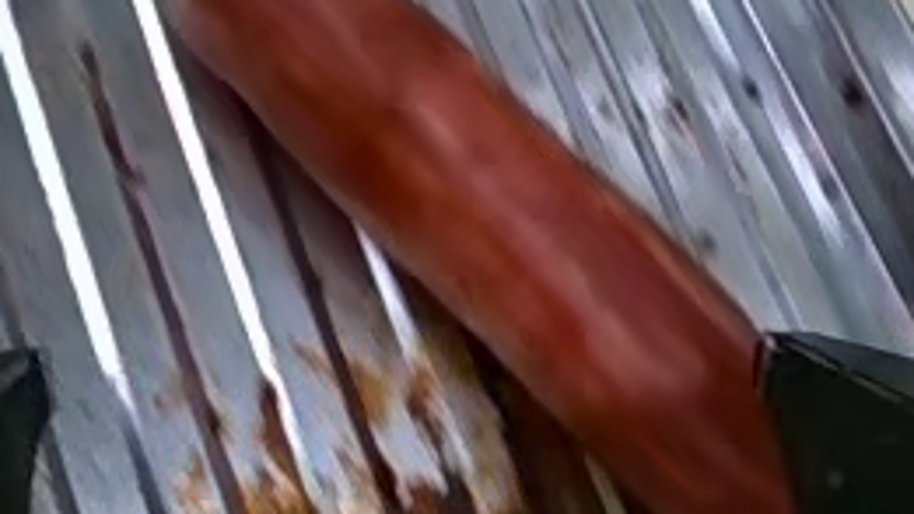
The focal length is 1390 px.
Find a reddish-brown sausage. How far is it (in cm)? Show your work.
Position in the image: (551, 267)
Opposite edges: (473, 335), (618, 193)
Size in the image = √((618 - 473)² + (335 - 193)²) = 203 px
Actual size ≈ 1.8 cm
Distance from the camera = focal length · actual size / size in the image = 1390 · 1.8 / 203 = 12.3 cm
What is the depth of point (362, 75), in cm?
12.1
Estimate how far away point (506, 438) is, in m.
0.130
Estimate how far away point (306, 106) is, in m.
0.123
